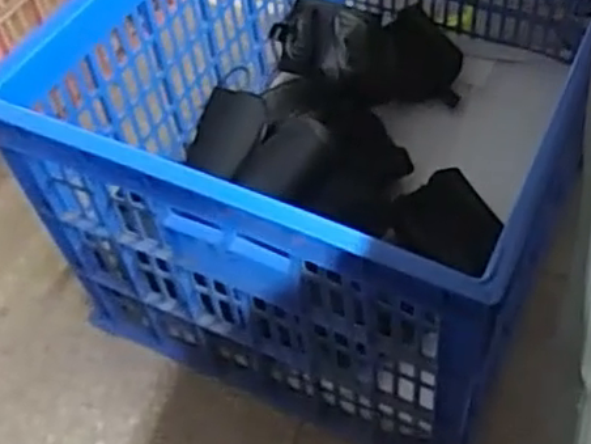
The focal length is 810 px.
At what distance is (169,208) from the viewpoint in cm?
95.3

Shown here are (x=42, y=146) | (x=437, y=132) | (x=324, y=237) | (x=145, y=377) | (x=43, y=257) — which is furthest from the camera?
(x=437, y=132)

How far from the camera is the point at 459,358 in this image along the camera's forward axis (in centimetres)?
86.0

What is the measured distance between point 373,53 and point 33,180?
2.336ft

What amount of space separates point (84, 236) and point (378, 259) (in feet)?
1.687

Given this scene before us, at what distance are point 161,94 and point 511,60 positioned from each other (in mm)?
746

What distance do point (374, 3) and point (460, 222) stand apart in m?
0.693

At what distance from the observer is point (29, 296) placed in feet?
4.757

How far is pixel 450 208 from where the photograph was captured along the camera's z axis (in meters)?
1.290

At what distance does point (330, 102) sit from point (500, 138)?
13.86 inches

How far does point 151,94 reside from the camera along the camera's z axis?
1.287m

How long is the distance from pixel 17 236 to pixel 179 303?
1.634 feet

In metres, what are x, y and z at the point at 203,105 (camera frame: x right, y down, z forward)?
(-0.158, -0.208, 1.439)

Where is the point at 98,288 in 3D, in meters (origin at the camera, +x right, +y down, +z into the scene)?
(-0.299, 0.097, 1.331)

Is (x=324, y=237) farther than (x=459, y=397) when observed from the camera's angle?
No

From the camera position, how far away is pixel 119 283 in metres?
1.222

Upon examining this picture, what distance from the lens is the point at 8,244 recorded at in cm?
153.7

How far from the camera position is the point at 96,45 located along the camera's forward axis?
1.137 m

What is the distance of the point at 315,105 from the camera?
5.056 feet

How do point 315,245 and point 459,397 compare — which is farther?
point 459,397

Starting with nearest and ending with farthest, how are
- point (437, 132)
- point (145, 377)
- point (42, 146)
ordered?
point (42, 146) < point (145, 377) < point (437, 132)

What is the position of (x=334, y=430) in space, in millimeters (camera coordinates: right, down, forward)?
(62, 302, 1246)
